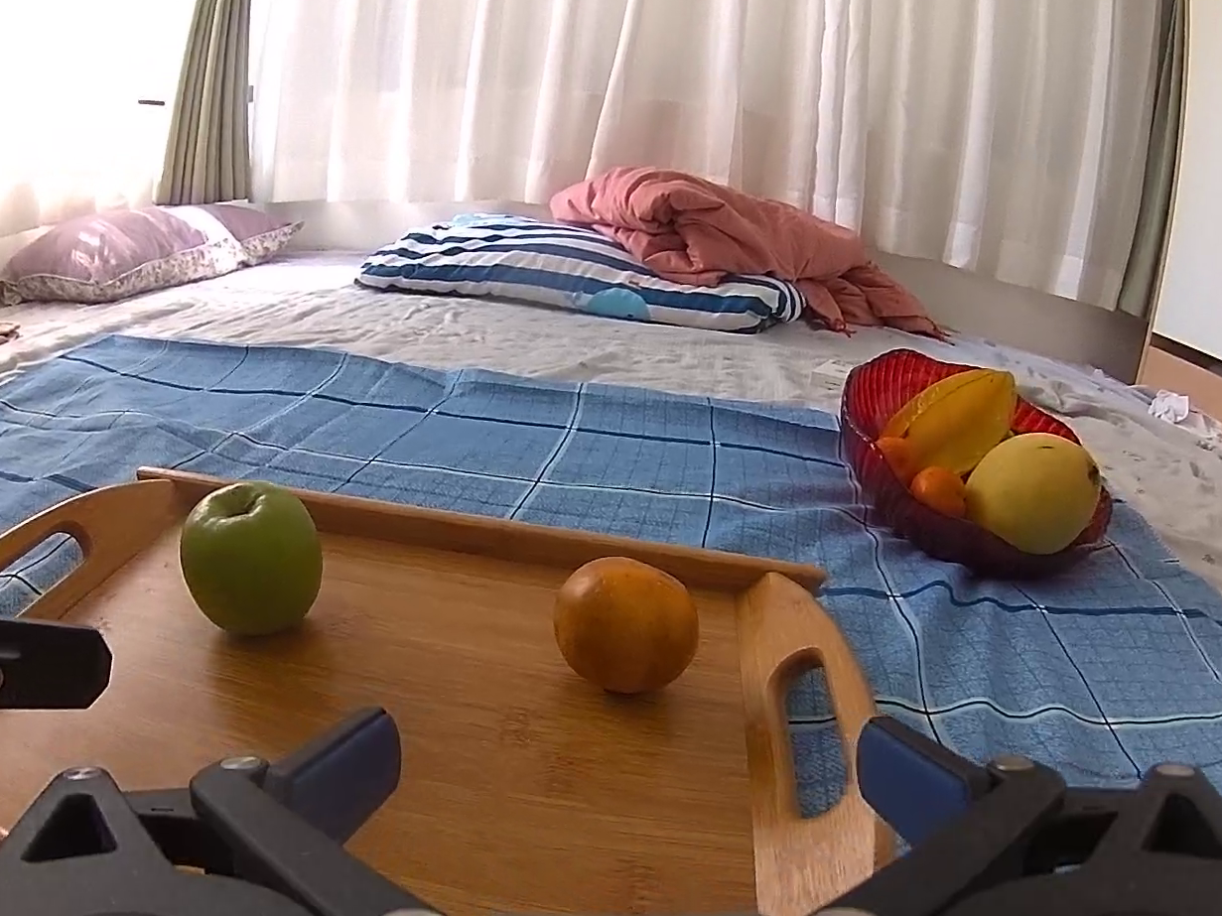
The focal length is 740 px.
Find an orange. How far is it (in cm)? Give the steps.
Pixel: (625, 626)
Endpoints: (557, 593), (692, 660)
Apparent size = sqrt((692 - 557)**2 + (660 - 593)**2) = 151 px
Real size ~ 5.4 cm
Distance = focal length * real size / apparent size = 740 * 5.4 / 151 = 26.5 cm
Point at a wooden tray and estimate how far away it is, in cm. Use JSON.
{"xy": [490, 729], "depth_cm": 25.2}
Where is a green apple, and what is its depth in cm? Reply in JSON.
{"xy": [251, 557], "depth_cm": 25.2}
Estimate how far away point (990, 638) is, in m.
0.348
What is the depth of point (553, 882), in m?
0.197
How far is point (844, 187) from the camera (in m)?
1.467
